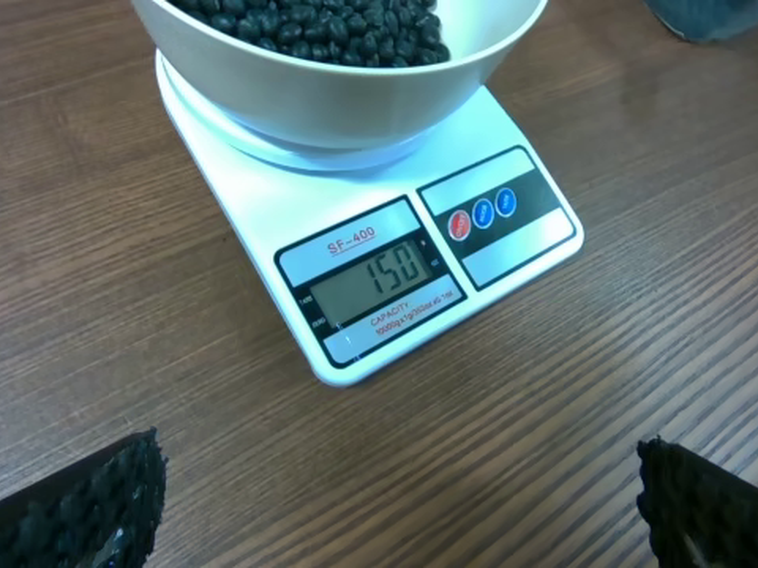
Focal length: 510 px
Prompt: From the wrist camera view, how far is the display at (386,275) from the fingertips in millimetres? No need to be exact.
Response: 134 millimetres

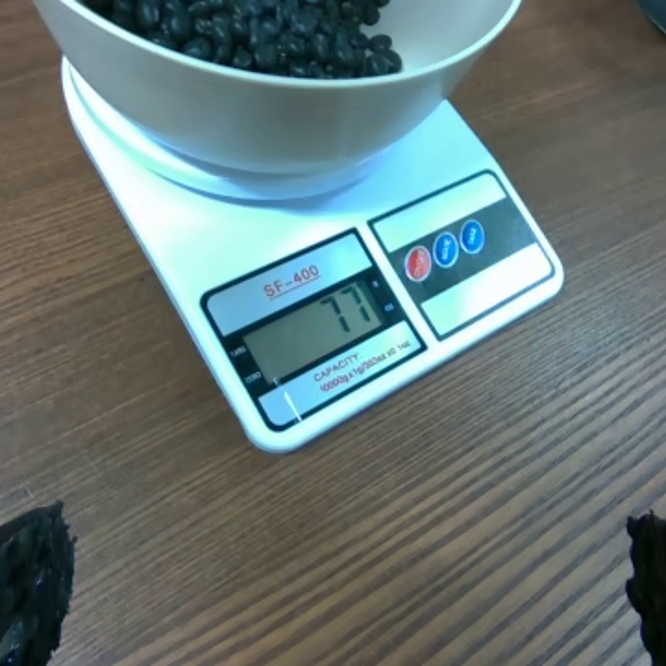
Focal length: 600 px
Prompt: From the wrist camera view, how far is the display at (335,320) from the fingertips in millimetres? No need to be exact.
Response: 134 millimetres

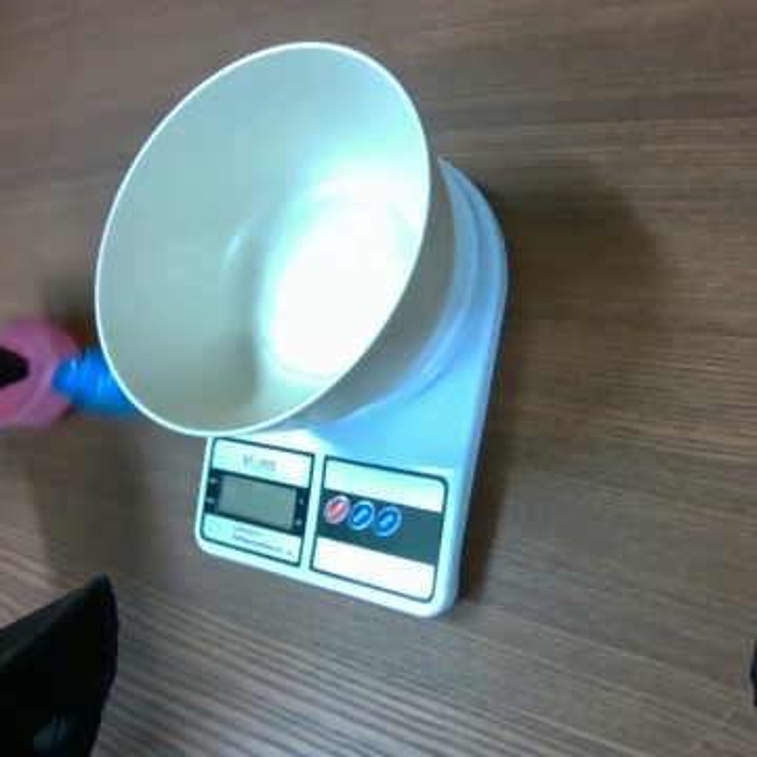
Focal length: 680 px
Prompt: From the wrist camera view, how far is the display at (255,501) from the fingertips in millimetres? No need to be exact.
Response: 271 millimetres

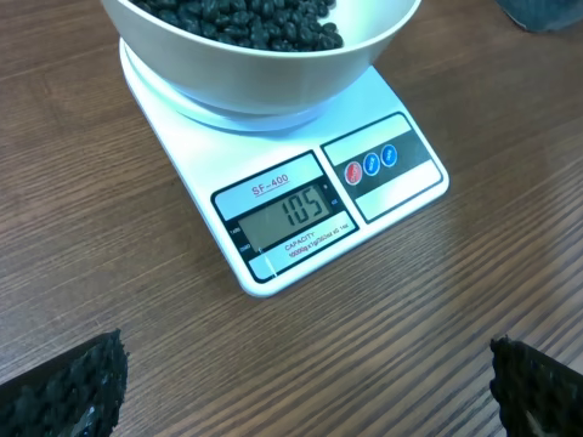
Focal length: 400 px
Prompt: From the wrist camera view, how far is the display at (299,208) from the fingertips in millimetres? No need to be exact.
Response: 135 millimetres

